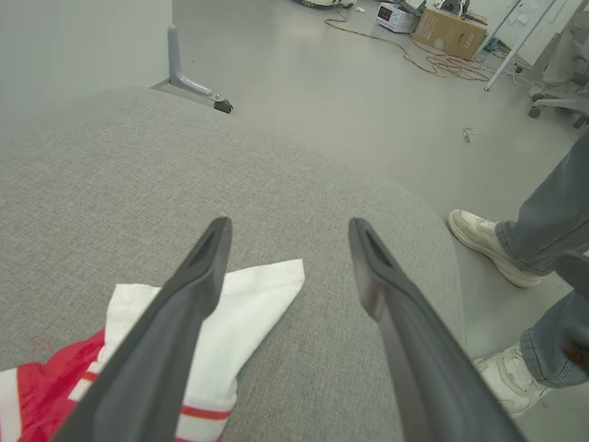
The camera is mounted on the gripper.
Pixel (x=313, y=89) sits 145.2 centimetres from the camera.
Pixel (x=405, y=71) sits 198.4 centimetres from the camera.
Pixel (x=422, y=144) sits 130.1 centimetres from the camera.
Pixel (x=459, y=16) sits 245.4 centimetres from the camera.
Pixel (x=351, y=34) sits 237.0 centimetres from the camera.
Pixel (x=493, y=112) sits 181.4 centimetres from the camera.
